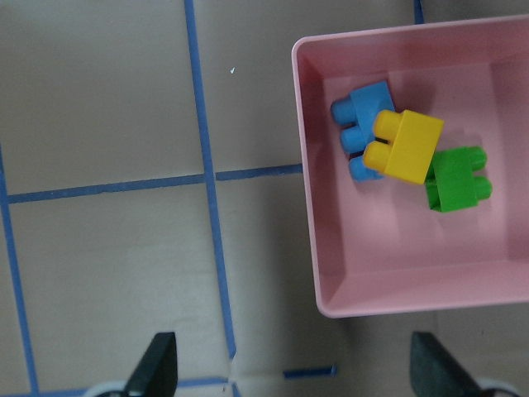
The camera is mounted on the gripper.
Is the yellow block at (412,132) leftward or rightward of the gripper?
right
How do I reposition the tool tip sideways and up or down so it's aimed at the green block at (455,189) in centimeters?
right 17.5; up 4.2
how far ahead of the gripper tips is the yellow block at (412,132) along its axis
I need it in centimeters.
20.7
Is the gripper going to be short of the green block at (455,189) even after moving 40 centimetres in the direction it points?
No.
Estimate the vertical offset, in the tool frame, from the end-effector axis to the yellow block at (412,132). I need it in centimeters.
up 9.7
